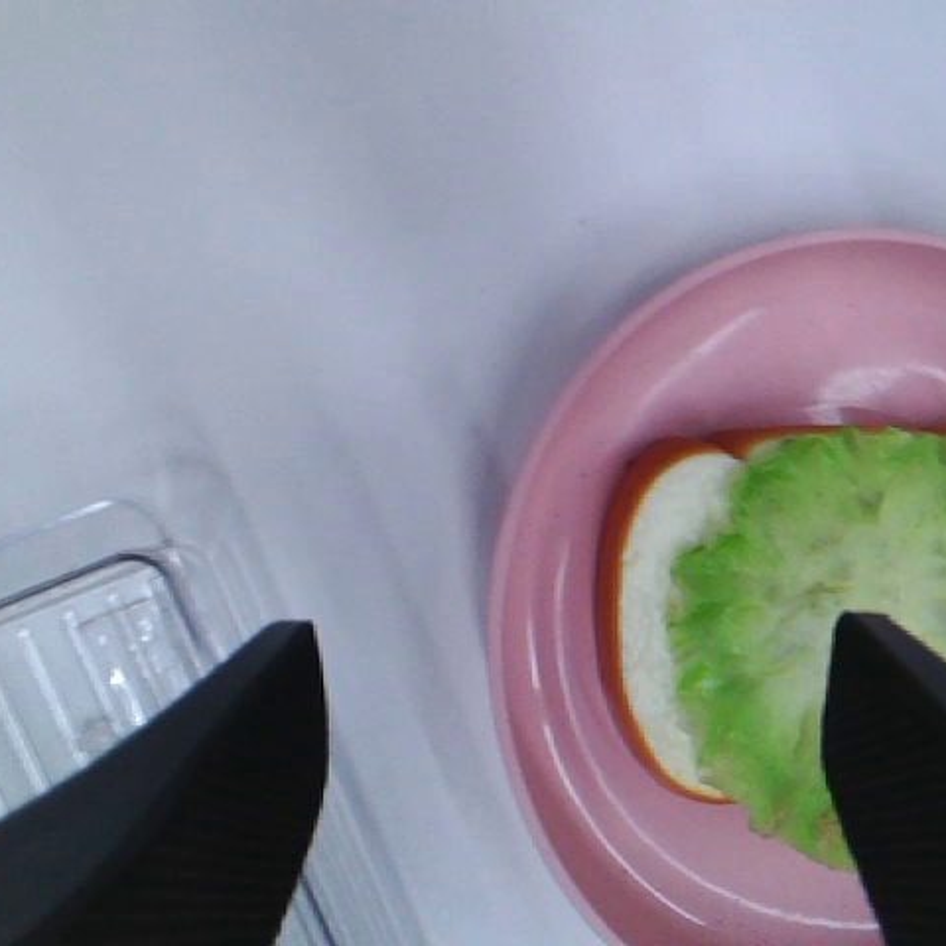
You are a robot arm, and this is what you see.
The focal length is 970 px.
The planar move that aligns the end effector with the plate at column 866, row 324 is 9 cm to the right and 0 cm up.
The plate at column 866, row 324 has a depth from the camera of 27 cm.
